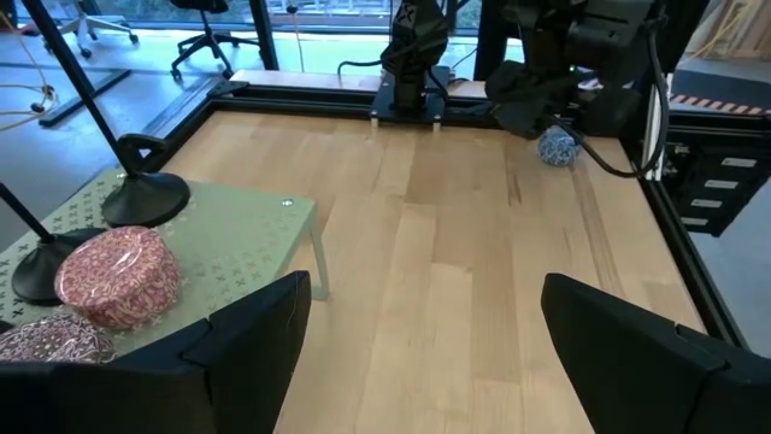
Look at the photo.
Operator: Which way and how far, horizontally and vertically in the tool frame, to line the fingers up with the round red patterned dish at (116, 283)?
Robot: 172 mm to the left, 57 mm down
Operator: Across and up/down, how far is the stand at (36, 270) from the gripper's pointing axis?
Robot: 256 mm to the left, 69 mm down
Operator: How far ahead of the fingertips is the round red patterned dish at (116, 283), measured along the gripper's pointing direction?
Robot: 104 mm
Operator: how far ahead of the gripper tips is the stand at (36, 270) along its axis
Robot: 143 mm
